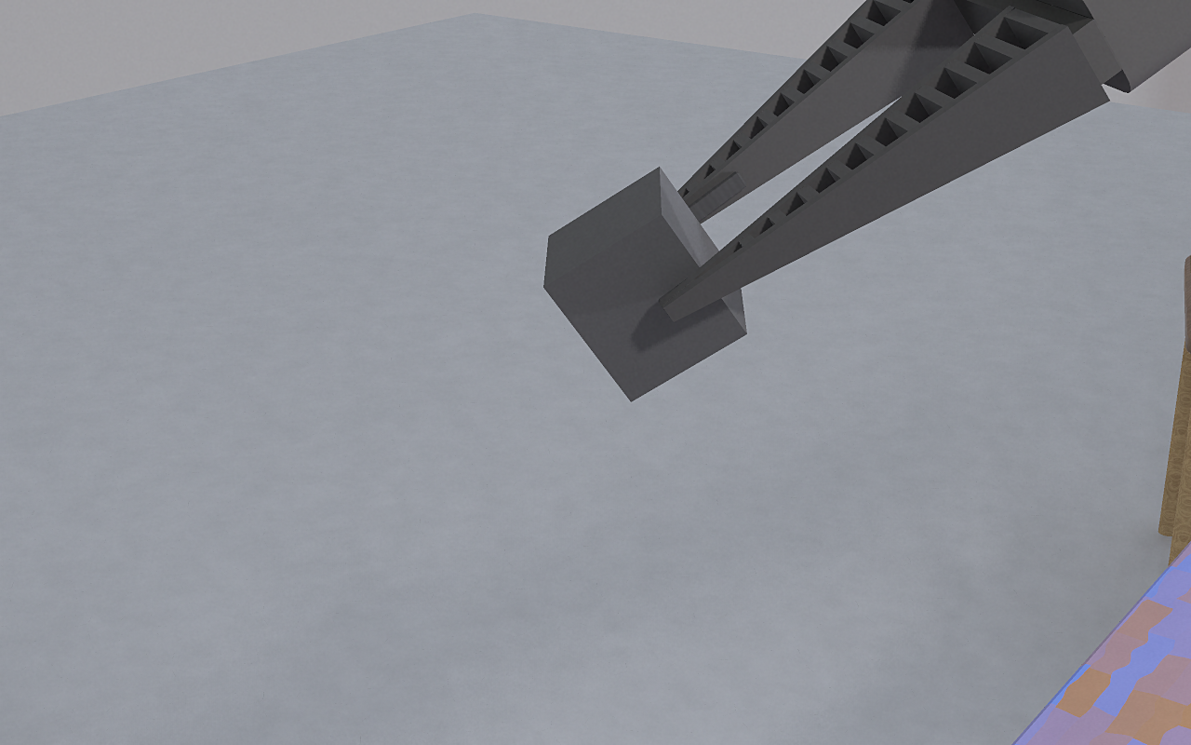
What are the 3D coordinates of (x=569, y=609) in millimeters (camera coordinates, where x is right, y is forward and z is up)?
(-37, 2541, -340)

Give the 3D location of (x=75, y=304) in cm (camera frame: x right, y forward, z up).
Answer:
(-110.1, 374.6, 14.3)

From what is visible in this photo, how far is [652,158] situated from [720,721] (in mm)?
2863

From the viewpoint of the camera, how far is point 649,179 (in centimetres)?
38.8

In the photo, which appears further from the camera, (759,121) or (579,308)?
(759,121)

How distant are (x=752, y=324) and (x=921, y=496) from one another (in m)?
0.854

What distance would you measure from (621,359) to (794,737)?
1929 mm

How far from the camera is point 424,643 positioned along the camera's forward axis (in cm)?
244.6

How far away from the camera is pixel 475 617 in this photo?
2.516 m

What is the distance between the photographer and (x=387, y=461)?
301.4 cm

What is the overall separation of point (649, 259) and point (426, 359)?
311.2 cm

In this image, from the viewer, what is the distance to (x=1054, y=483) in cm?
295.7

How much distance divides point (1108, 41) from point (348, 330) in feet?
10.924

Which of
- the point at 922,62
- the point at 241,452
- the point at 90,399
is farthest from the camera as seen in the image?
the point at 90,399

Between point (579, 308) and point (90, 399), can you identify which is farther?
point (90, 399)

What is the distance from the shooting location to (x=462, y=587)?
2.600m

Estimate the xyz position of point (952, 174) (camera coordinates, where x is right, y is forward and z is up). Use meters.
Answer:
(0.071, 0.353, 0.039)

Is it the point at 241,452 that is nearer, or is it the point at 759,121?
the point at 759,121

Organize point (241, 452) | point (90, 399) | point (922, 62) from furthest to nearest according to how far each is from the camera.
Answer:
point (90, 399), point (241, 452), point (922, 62)

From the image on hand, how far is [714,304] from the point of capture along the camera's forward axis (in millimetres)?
376

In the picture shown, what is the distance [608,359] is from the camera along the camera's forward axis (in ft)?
1.256

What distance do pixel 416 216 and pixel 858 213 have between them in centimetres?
407.5

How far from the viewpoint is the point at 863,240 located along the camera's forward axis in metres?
4.233
